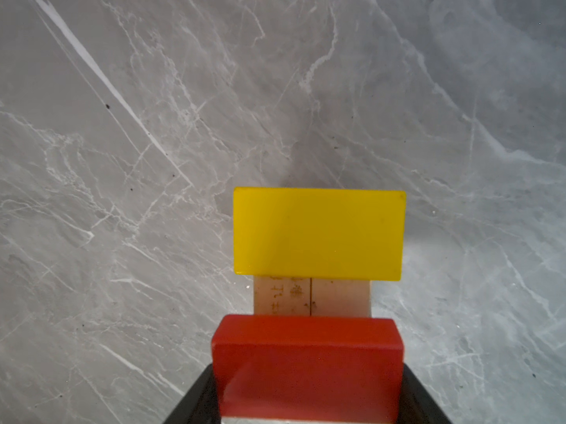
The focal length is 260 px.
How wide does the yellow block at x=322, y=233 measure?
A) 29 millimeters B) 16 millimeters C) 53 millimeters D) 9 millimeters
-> A
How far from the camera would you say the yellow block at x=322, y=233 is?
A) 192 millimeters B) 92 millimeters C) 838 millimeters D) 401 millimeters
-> B
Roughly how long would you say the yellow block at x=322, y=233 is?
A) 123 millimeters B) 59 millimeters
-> B
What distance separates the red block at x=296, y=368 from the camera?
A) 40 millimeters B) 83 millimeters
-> B
